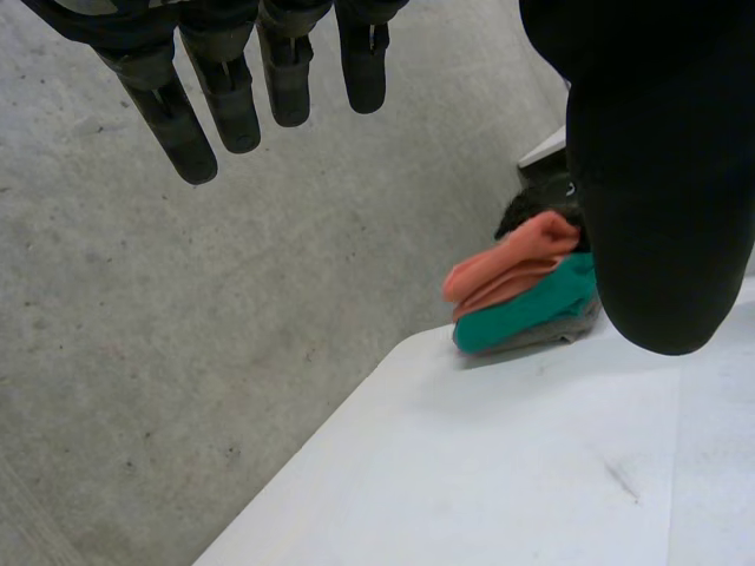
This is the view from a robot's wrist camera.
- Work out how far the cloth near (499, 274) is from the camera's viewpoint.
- Approx. 23.7 in.
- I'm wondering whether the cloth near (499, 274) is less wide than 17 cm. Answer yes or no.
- Yes.
